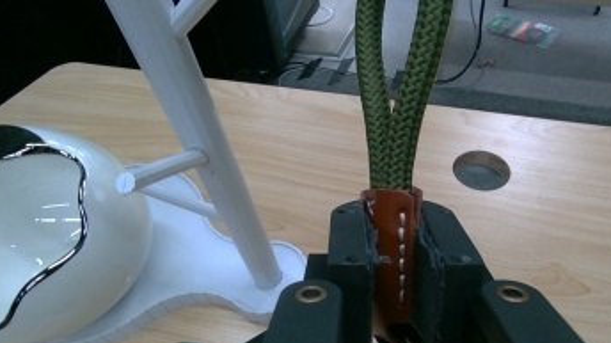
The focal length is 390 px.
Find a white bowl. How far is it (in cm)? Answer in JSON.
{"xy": [66, 230], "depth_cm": 27.7}
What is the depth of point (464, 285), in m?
0.077
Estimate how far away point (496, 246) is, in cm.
29.2
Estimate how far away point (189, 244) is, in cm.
29.4
